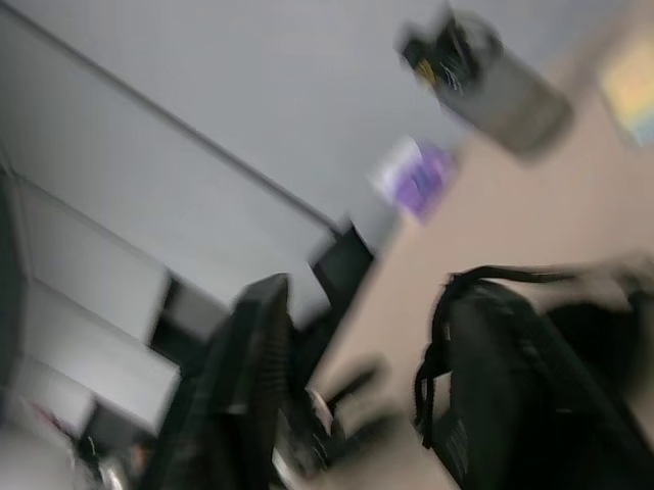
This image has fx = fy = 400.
depth check: the spot at pixel (516, 306) beyond the spot at pixel (627, 270)?
Options: Yes | No
No
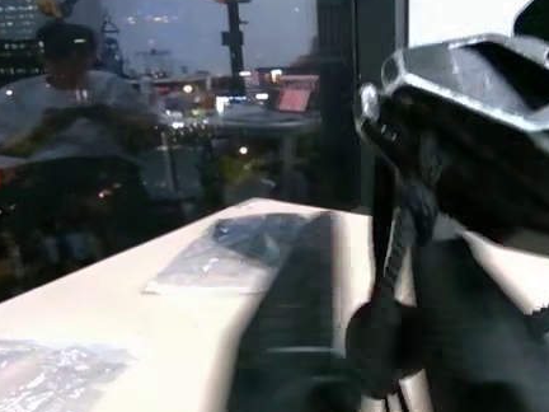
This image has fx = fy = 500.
depth check: the spot at pixel (156, 270) beyond the spot at pixel (472, 112)?
Options: No | Yes
Yes
